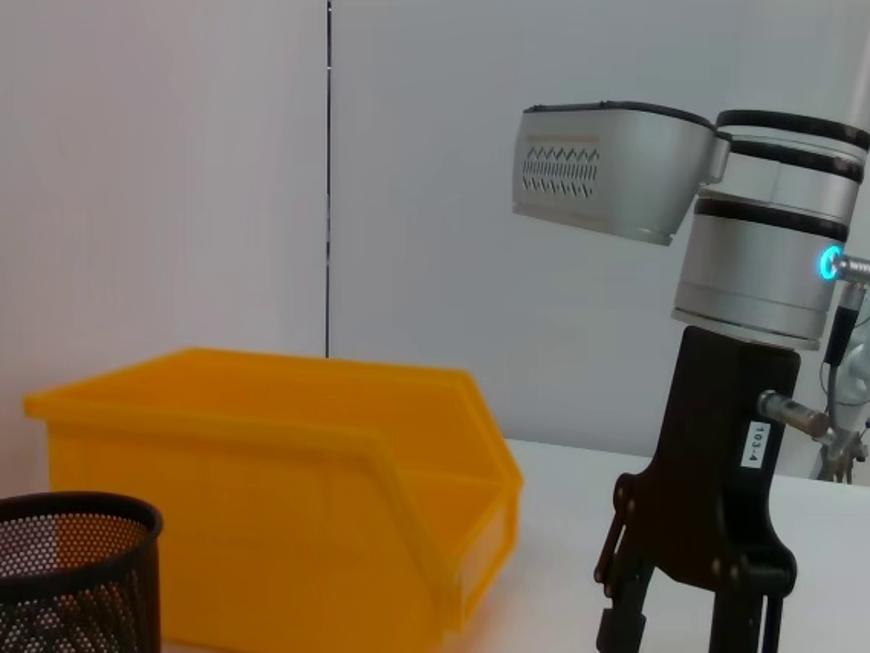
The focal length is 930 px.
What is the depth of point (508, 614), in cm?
49.8
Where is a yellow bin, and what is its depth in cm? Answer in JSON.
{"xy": [338, 499], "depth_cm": 41.4}
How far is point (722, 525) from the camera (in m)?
0.328
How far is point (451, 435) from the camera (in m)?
0.530
